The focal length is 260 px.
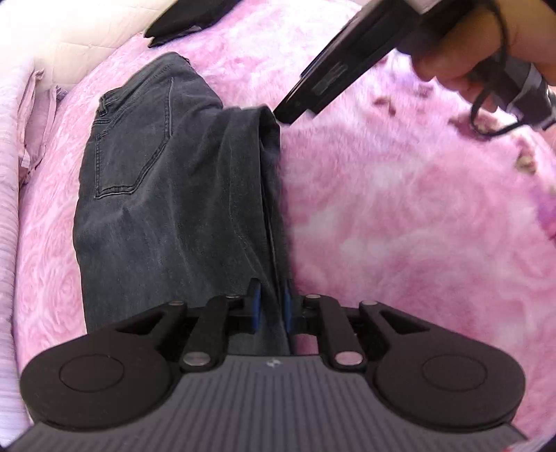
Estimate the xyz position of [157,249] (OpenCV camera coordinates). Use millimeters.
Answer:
(-100, 20, 210)

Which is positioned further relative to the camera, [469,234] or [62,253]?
[62,253]

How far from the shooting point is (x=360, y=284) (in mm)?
163

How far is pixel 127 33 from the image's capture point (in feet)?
1.987

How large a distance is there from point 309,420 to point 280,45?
40.0 cm

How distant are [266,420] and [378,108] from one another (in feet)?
0.812

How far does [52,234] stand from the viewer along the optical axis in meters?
0.325

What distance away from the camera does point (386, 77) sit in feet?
0.730

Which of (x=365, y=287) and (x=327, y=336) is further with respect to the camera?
(x=365, y=287)

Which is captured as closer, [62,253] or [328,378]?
[328,378]

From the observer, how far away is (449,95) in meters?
0.192

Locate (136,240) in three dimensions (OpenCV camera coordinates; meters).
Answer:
(-0.129, 0.013, 0.222)

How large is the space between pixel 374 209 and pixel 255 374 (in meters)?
0.154

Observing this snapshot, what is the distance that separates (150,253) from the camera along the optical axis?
0.213 metres

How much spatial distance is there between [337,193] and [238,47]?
31.3 cm

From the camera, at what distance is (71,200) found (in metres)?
0.333

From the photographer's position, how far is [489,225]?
0.472ft

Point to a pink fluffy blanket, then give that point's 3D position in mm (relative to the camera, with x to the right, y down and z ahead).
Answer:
(400, 209), at (93, -13, 173)
